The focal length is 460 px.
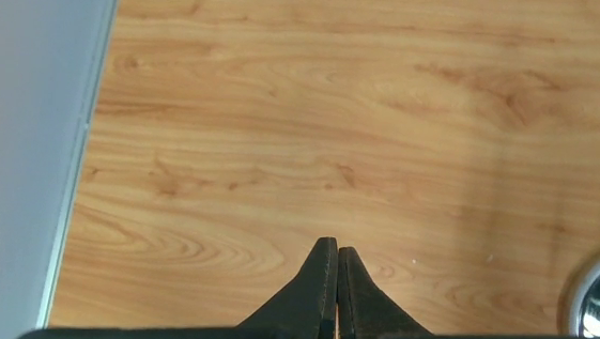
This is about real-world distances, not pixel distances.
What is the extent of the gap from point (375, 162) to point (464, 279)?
12.9cm

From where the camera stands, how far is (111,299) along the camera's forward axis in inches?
18.56

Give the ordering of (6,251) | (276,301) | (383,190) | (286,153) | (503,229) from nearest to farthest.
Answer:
(276,301) → (503,229) → (383,190) → (286,153) → (6,251)

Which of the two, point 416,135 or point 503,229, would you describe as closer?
point 503,229

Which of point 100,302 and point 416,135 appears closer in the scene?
point 416,135

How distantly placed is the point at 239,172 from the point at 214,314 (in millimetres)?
137

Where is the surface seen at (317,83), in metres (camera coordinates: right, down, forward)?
(0.017, -0.082, 0.450)

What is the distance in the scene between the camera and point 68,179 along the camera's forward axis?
52.0cm

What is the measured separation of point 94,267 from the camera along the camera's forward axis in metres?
0.484

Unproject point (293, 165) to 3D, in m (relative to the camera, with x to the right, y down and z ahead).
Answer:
(-0.005, -0.004, 0.442)

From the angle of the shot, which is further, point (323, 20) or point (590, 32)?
point (323, 20)

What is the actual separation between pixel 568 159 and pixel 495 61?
0.352ft

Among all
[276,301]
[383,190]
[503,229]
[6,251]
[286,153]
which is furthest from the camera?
[6,251]

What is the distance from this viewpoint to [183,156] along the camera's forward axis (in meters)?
0.478

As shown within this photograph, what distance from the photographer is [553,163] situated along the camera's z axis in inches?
14.77

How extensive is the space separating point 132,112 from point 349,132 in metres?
0.235

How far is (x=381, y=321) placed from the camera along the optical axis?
83 mm

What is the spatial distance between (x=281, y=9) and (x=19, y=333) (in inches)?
17.48

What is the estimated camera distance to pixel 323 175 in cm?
43.2

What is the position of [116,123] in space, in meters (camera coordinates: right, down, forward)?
(-0.193, -0.048, 0.508)

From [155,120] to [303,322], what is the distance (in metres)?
0.446

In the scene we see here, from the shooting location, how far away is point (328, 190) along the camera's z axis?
1.402 feet

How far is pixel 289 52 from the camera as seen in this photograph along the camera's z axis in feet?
1.524
